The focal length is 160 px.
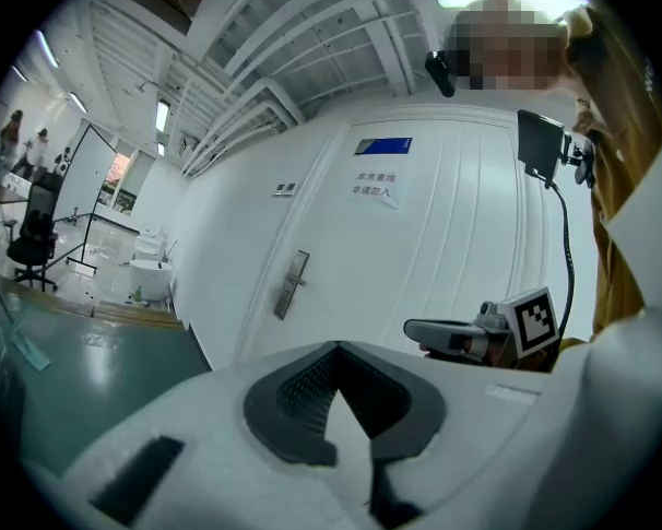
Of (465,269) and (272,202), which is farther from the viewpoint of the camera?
(272,202)

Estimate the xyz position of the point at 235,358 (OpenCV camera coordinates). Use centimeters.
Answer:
(-57.6, 56.8, 83.5)

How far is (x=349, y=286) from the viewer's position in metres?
0.62

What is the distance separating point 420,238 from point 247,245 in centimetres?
102.6

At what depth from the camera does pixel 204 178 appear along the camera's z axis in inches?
105.58

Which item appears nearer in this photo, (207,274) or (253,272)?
(253,272)

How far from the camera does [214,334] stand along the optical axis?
3.361 feet

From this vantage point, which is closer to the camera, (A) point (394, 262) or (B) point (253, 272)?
(A) point (394, 262)

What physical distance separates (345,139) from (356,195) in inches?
18.80

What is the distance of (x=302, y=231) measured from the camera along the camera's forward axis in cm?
82.3

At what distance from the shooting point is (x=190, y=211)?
2.48 meters

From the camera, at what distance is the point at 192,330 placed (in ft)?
4.08

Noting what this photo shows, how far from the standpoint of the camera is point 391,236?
58.7 centimetres

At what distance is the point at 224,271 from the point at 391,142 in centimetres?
138.2

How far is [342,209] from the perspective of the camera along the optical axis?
73.1cm

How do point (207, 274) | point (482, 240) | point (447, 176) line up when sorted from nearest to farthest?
point (482, 240) < point (447, 176) < point (207, 274)

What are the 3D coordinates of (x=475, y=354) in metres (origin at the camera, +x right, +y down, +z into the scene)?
(0.168, 0.104, 0.140)

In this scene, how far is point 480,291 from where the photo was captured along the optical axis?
400mm

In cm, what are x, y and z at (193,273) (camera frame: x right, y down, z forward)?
(-151.5, 9.7, 151.7)

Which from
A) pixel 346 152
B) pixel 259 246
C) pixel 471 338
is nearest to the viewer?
pixel 471 338

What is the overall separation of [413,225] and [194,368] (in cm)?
179.2

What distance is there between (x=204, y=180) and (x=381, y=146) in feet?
11.49

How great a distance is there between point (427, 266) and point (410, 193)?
0.30 metres
